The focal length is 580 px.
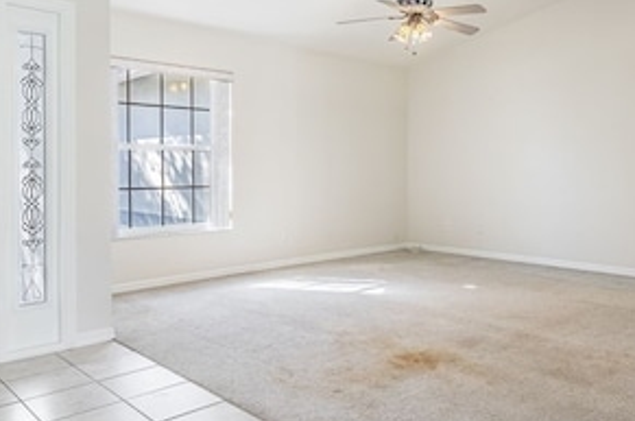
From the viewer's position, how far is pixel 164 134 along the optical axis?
5937mm

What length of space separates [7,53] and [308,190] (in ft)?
13.5

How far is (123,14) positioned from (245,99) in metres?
1.54

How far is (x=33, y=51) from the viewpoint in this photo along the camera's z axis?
3572mm

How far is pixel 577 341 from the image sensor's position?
3829mm

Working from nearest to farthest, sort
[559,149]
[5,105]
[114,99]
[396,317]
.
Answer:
1. [5,105]
2. [396,317]
3. [114,99]
4. [559,149]

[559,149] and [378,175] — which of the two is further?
[378,175]

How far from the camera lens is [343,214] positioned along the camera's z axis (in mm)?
7497

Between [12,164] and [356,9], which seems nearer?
[12,164]

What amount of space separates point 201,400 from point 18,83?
213 cm

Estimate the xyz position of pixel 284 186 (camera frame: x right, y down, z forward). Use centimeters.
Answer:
(-36, -31, 683)

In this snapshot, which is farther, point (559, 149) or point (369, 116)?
point (369, 116)

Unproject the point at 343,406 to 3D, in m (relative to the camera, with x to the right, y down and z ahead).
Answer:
(0.13, 0.93, 2.87)

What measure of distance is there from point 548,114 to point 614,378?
160 inches

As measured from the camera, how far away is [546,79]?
21.3ft

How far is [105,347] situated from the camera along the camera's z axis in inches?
151

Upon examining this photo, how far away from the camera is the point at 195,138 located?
6179 mm

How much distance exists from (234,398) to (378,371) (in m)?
0.82

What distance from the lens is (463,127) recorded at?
7.43 metres

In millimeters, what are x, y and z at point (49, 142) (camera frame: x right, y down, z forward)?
(-1637, -431, 3652)

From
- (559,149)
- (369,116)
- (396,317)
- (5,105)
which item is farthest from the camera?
(369,116)

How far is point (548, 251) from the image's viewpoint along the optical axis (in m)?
6.63

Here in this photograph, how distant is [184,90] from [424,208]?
3.70 m
